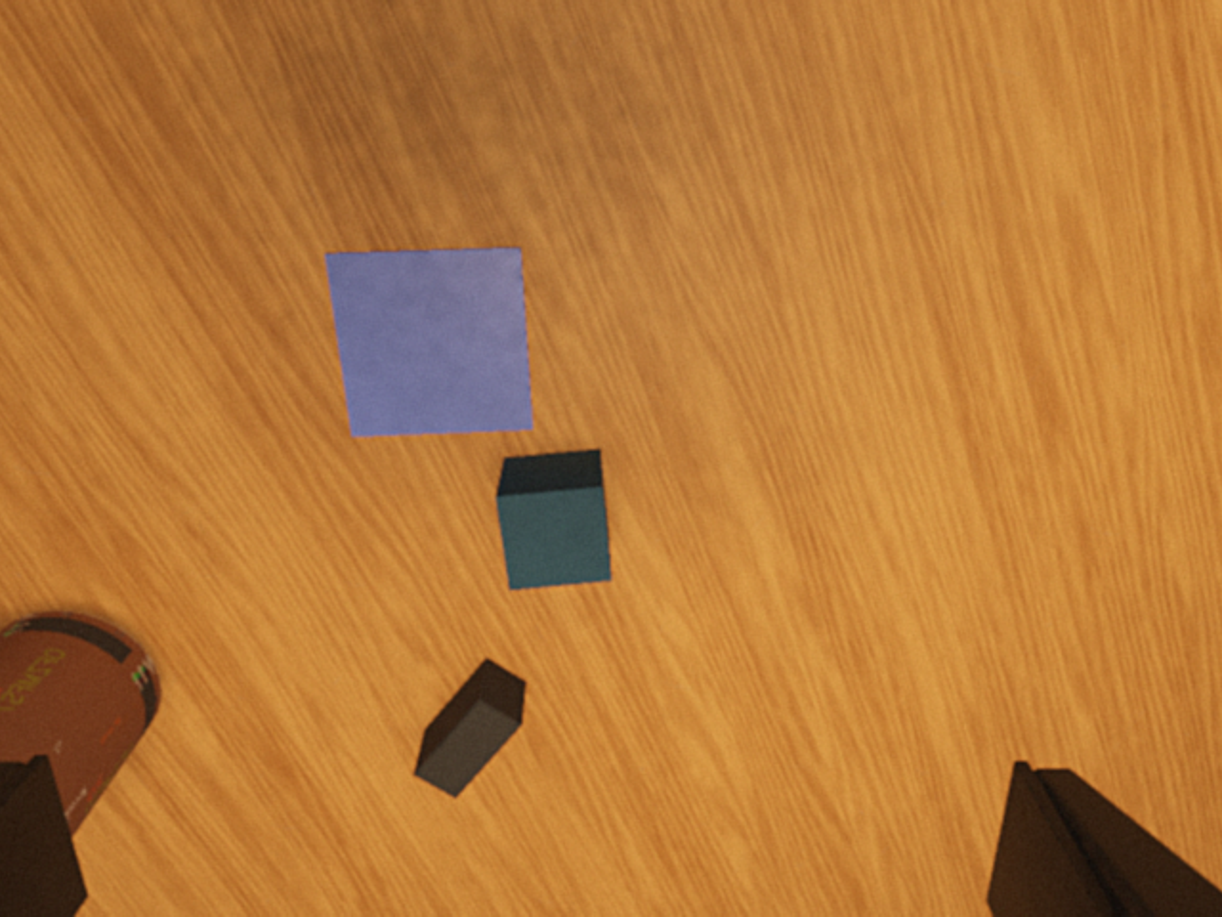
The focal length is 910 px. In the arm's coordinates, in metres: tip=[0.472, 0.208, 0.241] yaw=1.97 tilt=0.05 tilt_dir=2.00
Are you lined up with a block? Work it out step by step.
Block: at (554, 520)
Going straight down, the gripper lands at: (571, 299)
Gap right in the picture ≈ -0.006 m
Gap up in the picture ≈ -0.069 m
Picture right, in the arm's axes = (cos(yaw), sin(yaw)) = (cos(1.97), sin(1.97)) = (-0.389, 0.921)
Picture up, in the arm's axes = (-sin(yaw), cos(yaw)) = (-0.921, -0.389)
Move = gap right · picture right + gap up · picture up = -0.006 · (-0.389, 0.921) + (-0.069) · (-0.921, -0.389) = (0.066, 0.021) m
New position = tip + move = (0.472, 0.208) + (0.066, 0.021) = (0.538, 0.229) m
Distance to move = √(0.066² + 0.021²) = 0.069 m
Lined up (within 0.02 m)? 0.069 ≥ 0.02, so no
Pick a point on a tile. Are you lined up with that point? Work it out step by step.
Tile: at (432, 341)
Going straight down, the gripper lands at: (571, 299)
Gap right in the picture ≈ -0.048 m
Gap up in the picture ≈ -0.014 m
Picture right, in the arm's axes = (cos(yaw), sin(yaw)) = (cos(1.97), sin(1.97)) = (-0.389, 0.921)
Picture up, in the arm's axes = (-sin(yaw), cos(yaw)) = (-0.921, -0.389)
Move = gap right · picture right + gap up · picture up = -0.048 · (-0.389, 0.921) + (-0.014) · (-0.921, -0.389) = (0.032, -0.039) m
New position = tip + move = (0.472, 0.208) + (0.032, -0.039) = (0.504, 0.169) m
Distance to move = √(0.032² + (-0.039)²) = 0.050 m
Lined up (within 0.02 m)? 0.050 ≥ 0.02, so no
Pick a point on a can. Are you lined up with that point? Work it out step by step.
Can: at (12, 713)
Going straight down, the gripper lands at: (571, 299)
Gap right in the picture ≈ -0.183 m
Gap up in the picture ≈ -0.123 m
Picture right, in the arm's axes = (cos(yaw), sin(yaw)) = (cos(1.97), sin(1.97)) = (-0.389, 0.921)
Picture up, in the arm's axes = (-sin(yaw), cos(yaw)) = (-0.921, -0.389)
Move = gap right · picture right + gap up · picture up = -0.183 · (-0.389, 0.921) + (-0.123) · (-0.921, -0.389) = (0.184, -0.121) m
New position = tip + move = (0.472, 0.208) + (0.184, -0.121) = (0.656, 0.087) m
Distance to move = √(0.184² + (-0.121)²) = 0.220 m
Lined up (within 0.02 m)? 0.220 ≥ 0.02, so no
